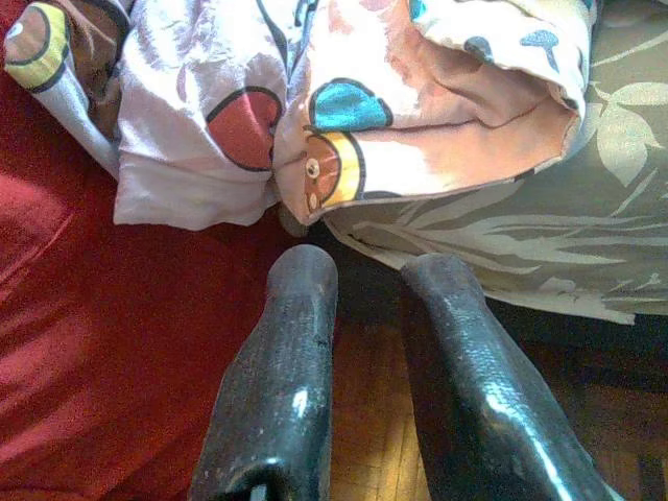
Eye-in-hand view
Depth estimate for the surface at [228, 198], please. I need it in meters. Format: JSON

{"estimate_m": 0.321}

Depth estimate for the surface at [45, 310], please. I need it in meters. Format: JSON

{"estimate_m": 0.300}

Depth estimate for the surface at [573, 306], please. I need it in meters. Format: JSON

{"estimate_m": 0.386}

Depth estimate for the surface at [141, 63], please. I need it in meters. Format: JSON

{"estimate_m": 0.276}

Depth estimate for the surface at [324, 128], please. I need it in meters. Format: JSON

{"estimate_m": 0.257}

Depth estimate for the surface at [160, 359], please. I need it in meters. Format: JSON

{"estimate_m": 0.395}

